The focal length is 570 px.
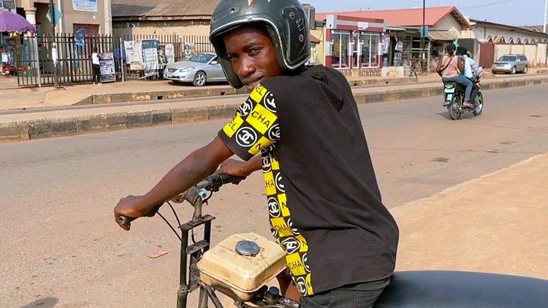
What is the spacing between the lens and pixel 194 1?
33764mm

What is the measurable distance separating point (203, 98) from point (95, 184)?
38.6 feet

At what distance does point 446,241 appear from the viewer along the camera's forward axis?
14.0 ft

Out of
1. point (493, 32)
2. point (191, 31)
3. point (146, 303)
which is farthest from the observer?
point (493, 32)

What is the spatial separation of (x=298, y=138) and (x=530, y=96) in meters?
19.8

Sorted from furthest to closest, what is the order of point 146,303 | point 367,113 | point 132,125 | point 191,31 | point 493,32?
point 493,32 > point 191,31 > point 367,113 > point 132,125 > point 146,303

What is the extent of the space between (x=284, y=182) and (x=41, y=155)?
7.14m

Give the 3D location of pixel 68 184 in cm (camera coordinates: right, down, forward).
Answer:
(-225, 34, 615)

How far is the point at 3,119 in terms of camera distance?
10.4 metres

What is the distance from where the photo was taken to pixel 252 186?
6.44 meters

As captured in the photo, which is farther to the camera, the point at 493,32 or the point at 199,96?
the point at 493,32

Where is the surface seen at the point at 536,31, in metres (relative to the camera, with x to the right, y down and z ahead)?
(29.37, -13.69, 64.62)

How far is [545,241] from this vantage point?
4283 millimetres

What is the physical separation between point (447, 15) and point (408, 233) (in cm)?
4393

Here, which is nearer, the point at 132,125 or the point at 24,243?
the point at 24,243

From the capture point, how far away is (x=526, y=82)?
26937 millimetres

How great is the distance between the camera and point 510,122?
12443 millimetres

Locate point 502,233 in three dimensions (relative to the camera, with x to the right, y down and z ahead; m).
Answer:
(1.79, 0.63, 4.49)

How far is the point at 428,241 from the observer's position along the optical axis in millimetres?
4295

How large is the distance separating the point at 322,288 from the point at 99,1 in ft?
94.6

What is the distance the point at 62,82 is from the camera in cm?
2184

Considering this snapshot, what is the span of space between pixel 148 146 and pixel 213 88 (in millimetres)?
12045

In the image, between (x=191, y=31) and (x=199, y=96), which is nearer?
(x=199, y=96)
